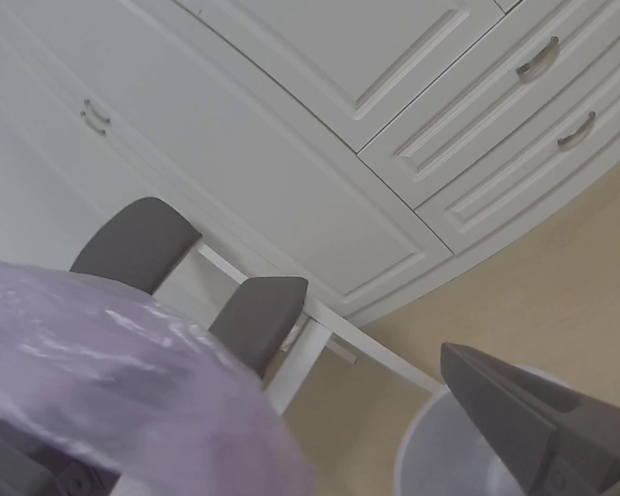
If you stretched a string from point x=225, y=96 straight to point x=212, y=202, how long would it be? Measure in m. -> Straight line: 0.284 meters.
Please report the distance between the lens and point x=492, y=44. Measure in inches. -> 13.7 inches or so.
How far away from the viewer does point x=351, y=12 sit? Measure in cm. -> It's roughly 37.4 centimeters from the lens.
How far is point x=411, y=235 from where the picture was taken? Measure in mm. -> About 643 millimeters.
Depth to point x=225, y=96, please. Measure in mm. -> Somewhere near 513 millimeters.
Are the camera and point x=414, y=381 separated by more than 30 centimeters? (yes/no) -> yes
